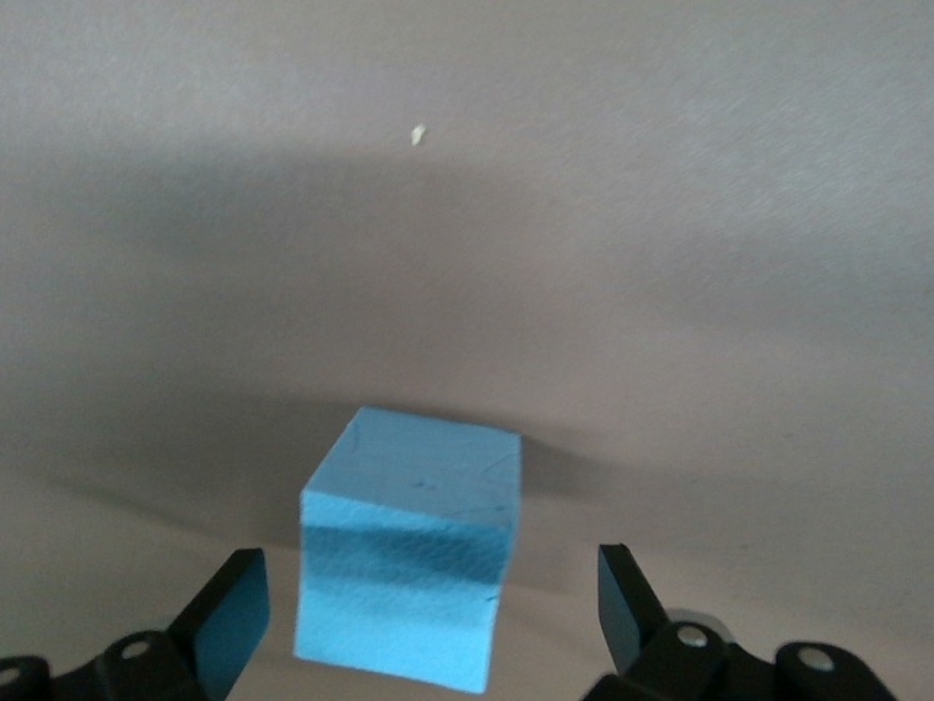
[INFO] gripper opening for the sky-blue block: 56 mm
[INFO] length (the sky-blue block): 79 mm
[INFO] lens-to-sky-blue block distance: 151 mm
